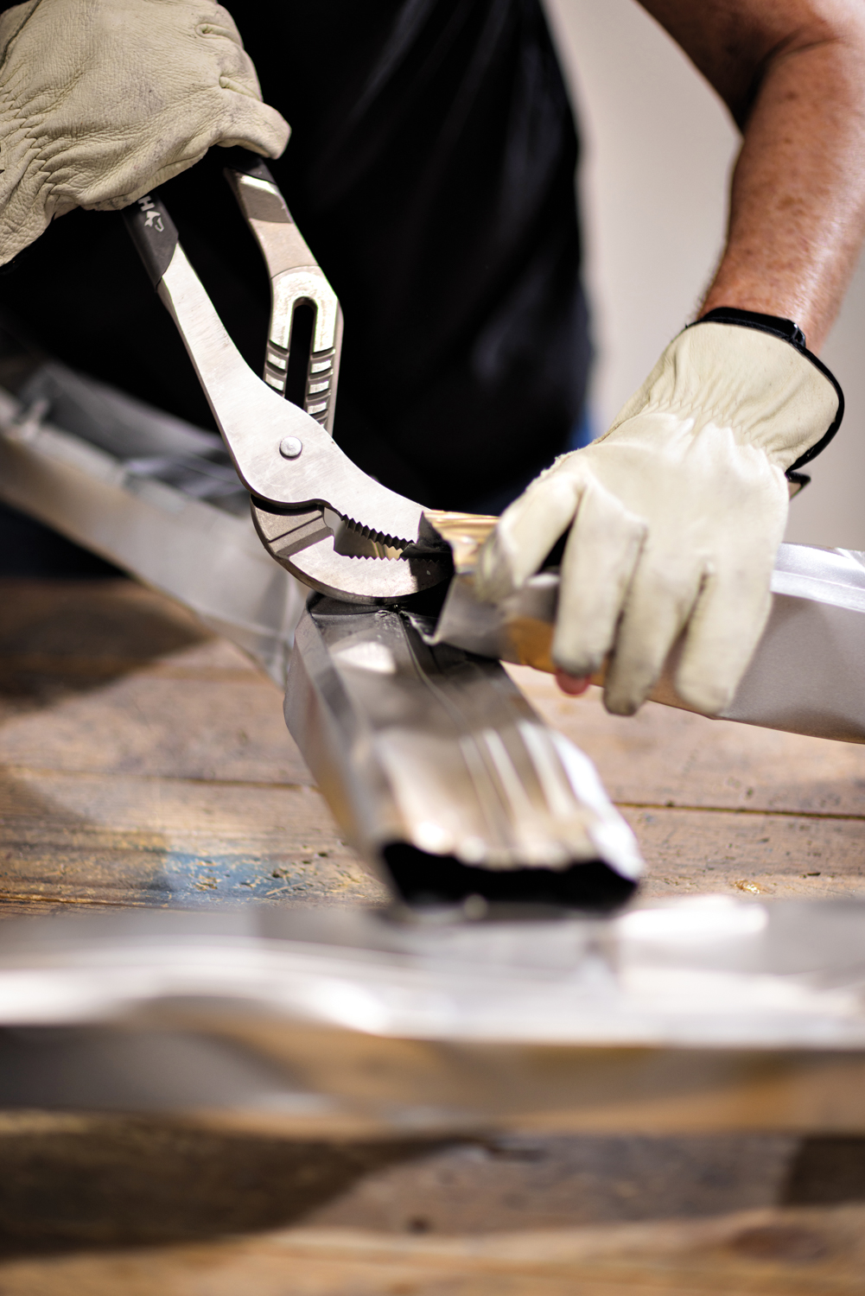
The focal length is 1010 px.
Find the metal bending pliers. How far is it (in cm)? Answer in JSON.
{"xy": [276, 429], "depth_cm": 48.8}
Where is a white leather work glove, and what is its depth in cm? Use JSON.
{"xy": [675, 515], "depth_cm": 43.4}
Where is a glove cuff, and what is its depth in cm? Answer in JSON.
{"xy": [800, 346], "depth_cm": 52.8}
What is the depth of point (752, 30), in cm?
67.5
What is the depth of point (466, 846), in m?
0.334
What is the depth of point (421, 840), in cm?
33.1
